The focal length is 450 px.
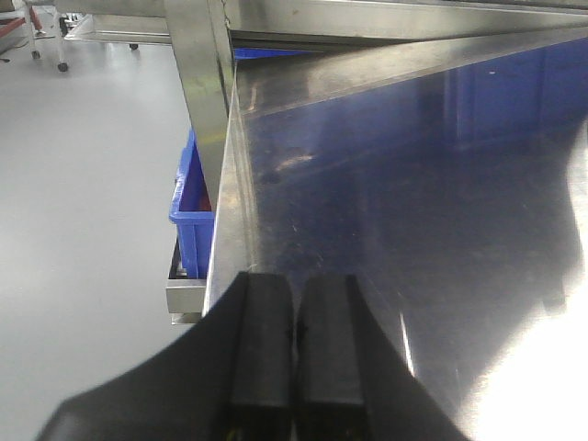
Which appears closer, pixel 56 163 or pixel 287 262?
pixel 287 262

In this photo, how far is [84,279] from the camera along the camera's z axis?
4.285 feet

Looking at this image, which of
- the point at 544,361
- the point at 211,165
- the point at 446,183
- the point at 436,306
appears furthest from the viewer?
the point at 211,165

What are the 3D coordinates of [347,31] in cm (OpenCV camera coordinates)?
(7.9, -20.6, 55.6)

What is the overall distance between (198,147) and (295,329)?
1.727 feet

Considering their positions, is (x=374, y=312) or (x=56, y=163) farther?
(x=56, y=163)

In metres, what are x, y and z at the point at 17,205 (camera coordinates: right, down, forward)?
(-0.935, 0.015, 1.627)

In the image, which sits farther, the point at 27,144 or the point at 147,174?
the point at 27,144

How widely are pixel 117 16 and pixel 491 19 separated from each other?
46.0 cm

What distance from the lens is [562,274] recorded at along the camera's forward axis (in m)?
0.245

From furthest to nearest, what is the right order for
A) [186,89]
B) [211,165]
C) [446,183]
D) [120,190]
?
1. [120,190]
2. [211,165]
3. [186,89]
4. [446,183]

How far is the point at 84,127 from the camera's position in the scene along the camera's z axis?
207.3cm

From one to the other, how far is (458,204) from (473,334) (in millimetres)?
114

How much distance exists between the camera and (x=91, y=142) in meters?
1.953

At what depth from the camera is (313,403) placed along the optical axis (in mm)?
72

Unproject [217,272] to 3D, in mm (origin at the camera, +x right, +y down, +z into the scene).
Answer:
(-36, 40, 253)

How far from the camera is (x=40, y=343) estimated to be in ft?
3.764

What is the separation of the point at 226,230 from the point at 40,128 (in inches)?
83.89

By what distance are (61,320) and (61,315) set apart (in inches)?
0.62

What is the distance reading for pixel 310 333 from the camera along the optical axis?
89 mm

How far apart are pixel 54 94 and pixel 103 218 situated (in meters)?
1.223

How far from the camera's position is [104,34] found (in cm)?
55.1

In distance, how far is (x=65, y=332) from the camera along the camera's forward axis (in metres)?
1.169
